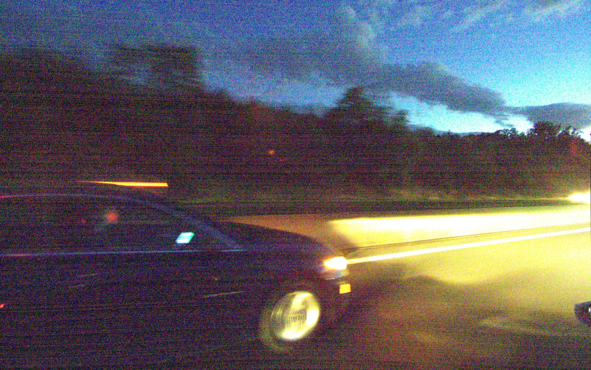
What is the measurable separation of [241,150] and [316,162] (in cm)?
890

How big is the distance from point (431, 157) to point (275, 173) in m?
27.8

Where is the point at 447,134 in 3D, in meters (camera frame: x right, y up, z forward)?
(32.57, 10.97, 65.95)

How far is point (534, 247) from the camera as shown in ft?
25.7

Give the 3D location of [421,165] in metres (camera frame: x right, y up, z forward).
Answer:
(19.62, 3.28, 47.97)

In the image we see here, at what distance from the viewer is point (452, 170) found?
166ft

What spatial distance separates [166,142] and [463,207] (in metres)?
25.1

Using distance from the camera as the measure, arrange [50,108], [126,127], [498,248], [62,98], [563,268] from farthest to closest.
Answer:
[126,127] > [62,98] > [50,108] > [498,248] > [563,268]

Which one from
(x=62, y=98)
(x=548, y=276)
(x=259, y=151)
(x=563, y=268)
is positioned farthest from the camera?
(x=259, y=151)

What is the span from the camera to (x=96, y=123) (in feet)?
80.5

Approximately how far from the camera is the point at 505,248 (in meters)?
7.69

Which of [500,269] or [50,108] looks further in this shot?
[50,108]

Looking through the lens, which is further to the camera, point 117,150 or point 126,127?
point 126,127

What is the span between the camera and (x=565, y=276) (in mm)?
5301

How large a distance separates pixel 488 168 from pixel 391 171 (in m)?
25.5

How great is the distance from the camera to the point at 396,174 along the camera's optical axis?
4181cm

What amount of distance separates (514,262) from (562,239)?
4.89 metres

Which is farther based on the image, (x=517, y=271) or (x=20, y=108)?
(x=20, y=108)

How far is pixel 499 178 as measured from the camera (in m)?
58.8

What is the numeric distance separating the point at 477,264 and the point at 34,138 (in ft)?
89.3

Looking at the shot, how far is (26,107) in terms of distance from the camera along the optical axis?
71.7ft

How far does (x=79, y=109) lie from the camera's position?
76.5 feet

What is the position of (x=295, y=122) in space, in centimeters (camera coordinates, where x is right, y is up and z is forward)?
(-27, 770, 3786)
